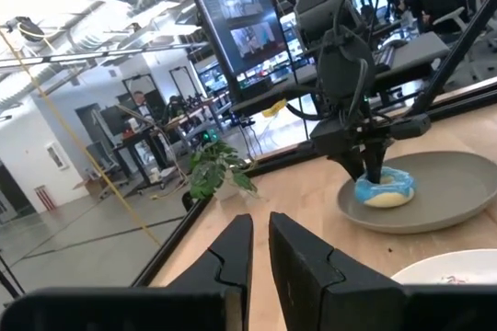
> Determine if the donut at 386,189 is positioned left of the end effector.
No.
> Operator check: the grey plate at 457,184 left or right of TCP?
right
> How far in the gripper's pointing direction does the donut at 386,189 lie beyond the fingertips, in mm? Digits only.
269
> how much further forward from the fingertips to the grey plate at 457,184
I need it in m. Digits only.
0.261
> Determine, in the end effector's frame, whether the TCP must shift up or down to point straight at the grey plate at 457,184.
down
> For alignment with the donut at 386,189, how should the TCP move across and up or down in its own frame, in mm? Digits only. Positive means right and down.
199, 107
